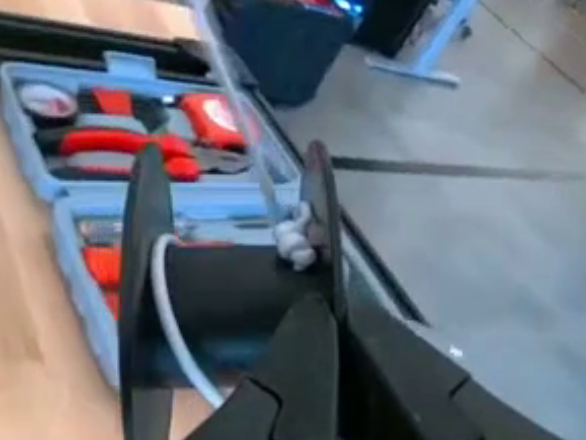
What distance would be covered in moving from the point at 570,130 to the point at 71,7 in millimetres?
3896

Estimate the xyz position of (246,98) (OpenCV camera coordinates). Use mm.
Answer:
(-41, -106, 567)

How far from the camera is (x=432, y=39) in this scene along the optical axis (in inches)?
134.73

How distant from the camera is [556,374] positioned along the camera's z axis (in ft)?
6.711

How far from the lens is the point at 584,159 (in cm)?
374.0

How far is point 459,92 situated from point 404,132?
87.9 centimetres

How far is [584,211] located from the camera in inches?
124.31

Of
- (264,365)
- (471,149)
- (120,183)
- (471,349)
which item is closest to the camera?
(264,365)

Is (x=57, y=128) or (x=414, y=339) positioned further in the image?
(x=57, y=128)

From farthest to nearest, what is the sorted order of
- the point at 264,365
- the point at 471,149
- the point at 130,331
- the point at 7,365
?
the point at 471,149 → the point at 7,365 → the point at 130,331 → the point at 264,365

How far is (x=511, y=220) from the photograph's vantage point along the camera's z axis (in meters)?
2.726

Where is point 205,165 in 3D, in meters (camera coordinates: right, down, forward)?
(-0.062, -0.039, 0.464)

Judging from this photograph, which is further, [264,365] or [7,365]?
[7,365]

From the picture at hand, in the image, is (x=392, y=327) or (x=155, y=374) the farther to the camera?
(x=155, y=374)

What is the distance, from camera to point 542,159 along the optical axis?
341.7 cm

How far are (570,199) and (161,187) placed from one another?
3326 millimetres

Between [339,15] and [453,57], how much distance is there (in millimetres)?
1890

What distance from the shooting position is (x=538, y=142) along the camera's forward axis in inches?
140.46

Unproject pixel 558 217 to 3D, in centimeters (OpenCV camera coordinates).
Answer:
(118.2, -1.1, 294.7)

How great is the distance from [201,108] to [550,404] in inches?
68.60

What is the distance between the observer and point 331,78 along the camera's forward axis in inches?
114.93

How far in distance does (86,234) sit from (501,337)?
1.892m

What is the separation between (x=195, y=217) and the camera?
0.420m
